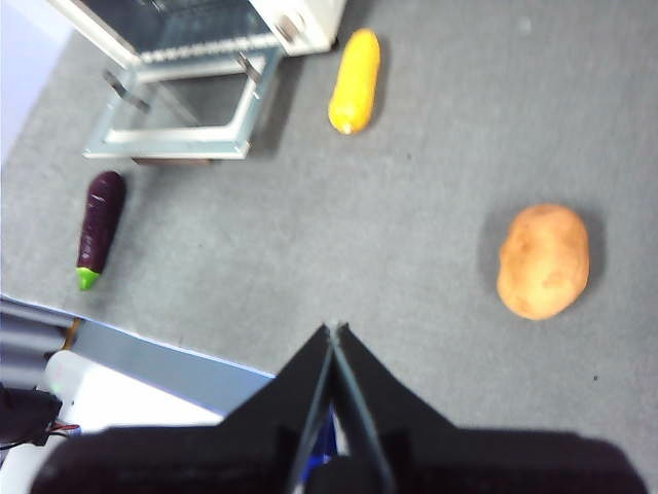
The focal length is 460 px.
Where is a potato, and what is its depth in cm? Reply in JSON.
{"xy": [545, 259], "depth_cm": 34.2}
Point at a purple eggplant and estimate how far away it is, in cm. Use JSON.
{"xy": [100, 226], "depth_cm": 62.5}
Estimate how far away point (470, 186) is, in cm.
45.0
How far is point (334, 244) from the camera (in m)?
0.493
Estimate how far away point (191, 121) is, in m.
0.661
